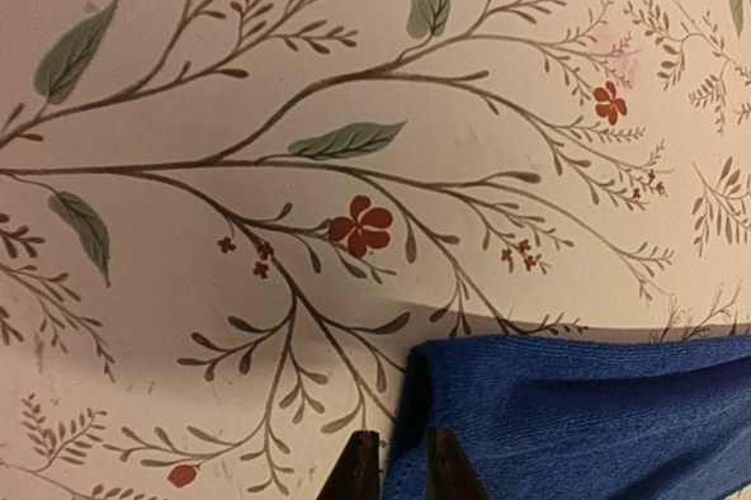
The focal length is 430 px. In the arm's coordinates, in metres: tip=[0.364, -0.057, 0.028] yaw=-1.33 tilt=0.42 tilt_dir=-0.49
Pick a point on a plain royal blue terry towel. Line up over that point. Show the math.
Plain royal blue terry towel: pixel (590, 440)
Where the gripper would land: (377, 396)
Offset right in the picture ≈ 0.078 m
Offset up in the picture ≈ -0.032 m
Picture right, in the arm's axes = (cos(yaw), sin(yaw)) = (cos(-1.33), sin(-1.33)) = (0.238, -0.971)
Picture up, in the arm's axes = (-sin(yaw), cos(yaw)) = (0.971, 0.238)
Move = offset right × picture right + offset up × picture up = 0.078 × (0.238, -0.971) + (-0.032) × (0.971, 0.238) = (-0.013, -0.083) m
Goal = tip + move = (0.364, -0.057) + (-0.013, -0.083) = (0.351, -0.140) m
Distance to move = √((-0.013)² + (-0.083)²) = 0.084 m
Lined up to begin with (within 0.02 m)? 0.084 ≥ 0.02, so no
